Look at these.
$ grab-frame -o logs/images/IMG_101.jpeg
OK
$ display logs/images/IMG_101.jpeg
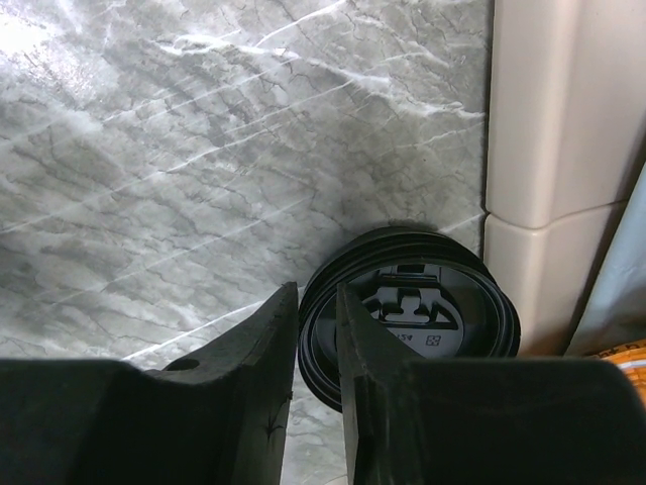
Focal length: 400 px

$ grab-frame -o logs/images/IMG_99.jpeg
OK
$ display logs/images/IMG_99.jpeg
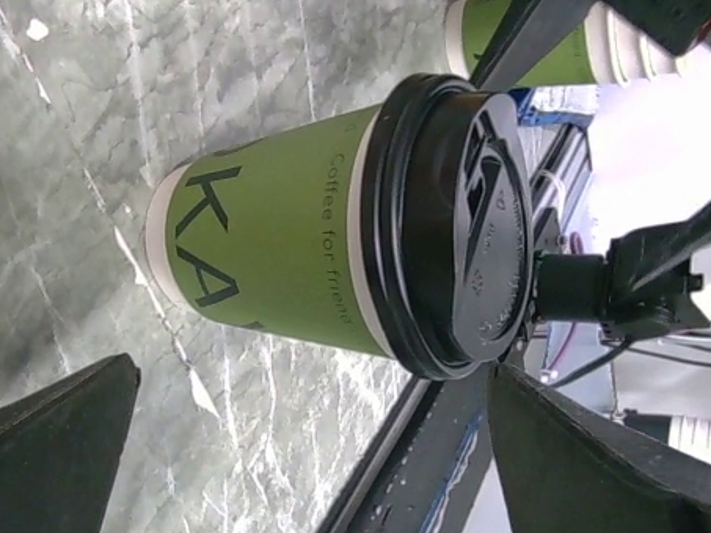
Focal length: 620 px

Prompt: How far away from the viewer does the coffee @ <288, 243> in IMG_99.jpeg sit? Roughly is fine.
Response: 175 millimetres

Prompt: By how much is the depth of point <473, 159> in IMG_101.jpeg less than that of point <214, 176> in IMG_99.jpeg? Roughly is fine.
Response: 31 millimetres

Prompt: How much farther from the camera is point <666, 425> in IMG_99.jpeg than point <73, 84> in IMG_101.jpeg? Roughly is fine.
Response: 729 millimetres

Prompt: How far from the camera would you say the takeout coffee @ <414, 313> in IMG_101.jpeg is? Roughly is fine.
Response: 171 millimetres

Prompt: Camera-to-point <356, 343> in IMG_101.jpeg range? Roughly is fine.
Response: 90 millimetres

